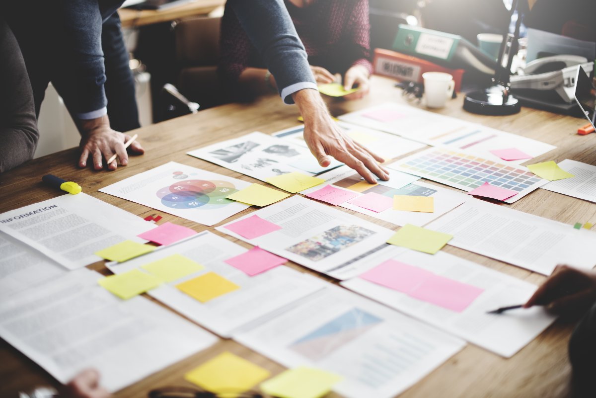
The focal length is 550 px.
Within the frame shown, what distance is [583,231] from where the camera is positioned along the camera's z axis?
1138mm

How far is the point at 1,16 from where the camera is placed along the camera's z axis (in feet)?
4.73

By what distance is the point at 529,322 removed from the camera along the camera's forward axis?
86cm

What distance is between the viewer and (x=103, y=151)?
1.49m

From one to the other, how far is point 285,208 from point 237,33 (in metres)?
1.09

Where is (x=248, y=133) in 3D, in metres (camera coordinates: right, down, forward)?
(-0.15, -0.20, 1.69)

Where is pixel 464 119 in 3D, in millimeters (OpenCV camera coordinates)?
(557, -266, 1831)

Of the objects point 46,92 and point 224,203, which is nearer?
point 224,203

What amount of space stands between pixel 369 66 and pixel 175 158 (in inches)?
39.5

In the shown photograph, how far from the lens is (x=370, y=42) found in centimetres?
273

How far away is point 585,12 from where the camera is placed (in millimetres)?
2025

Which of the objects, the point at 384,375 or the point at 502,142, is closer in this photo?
the point at 384,375

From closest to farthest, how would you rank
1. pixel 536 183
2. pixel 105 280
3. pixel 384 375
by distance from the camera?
pixel 384 375 < pixel 105 280 < pixel 536 183

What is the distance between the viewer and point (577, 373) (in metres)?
0.75

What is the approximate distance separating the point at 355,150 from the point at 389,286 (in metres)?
0.56

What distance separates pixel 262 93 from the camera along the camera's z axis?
206 cm

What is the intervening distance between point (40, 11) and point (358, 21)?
1223mm

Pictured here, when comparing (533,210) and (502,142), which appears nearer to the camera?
(533,210)

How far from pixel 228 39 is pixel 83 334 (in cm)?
152

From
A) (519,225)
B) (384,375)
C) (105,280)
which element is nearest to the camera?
(384,375)

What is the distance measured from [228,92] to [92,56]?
0.68m

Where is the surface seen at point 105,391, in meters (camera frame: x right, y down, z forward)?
(-0.24, 0.24, 0.69)

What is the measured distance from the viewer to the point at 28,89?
1459 millimetres
